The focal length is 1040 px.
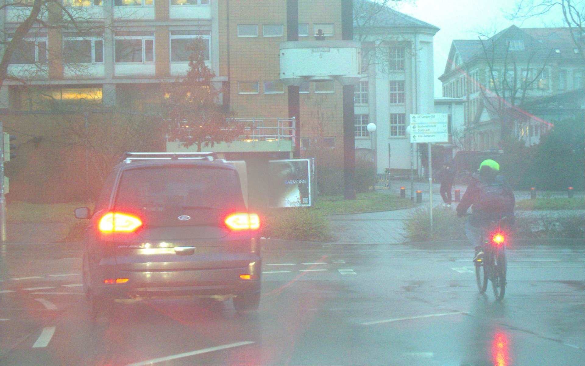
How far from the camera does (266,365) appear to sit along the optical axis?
1046cm

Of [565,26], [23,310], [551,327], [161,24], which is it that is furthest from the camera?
[161,24]

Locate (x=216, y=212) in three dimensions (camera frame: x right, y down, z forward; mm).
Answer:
(-742, 328, 10467)

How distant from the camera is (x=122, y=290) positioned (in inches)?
401

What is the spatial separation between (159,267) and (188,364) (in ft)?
3.26

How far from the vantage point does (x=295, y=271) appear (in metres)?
10.5

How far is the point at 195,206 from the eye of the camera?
34.4 feet

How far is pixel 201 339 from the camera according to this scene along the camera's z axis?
34.0 feet

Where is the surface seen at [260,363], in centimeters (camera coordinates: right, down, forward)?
(-30, 183, 1048)

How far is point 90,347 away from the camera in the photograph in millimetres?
10159

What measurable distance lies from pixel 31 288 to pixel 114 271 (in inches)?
31.8

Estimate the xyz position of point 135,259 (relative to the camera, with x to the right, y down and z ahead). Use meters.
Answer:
(-1.53, 0.79, 10.31)

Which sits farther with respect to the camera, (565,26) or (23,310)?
(565,26)

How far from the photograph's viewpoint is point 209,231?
34.2ft

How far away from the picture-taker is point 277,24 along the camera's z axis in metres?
66.9

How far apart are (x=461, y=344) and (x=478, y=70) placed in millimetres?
3166

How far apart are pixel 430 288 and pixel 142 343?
364 centimetres

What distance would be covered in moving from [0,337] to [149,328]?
1.42 meters

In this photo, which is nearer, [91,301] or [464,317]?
[91,301]

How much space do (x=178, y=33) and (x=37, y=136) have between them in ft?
53.3

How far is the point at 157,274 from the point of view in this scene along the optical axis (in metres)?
10.3

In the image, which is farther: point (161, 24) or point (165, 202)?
point (161, 24)

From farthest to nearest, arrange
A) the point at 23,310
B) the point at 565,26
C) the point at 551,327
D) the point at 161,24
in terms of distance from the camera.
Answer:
the point at 161,24 > the point at 565,26 > the point at 551,327 > the point at 23,310
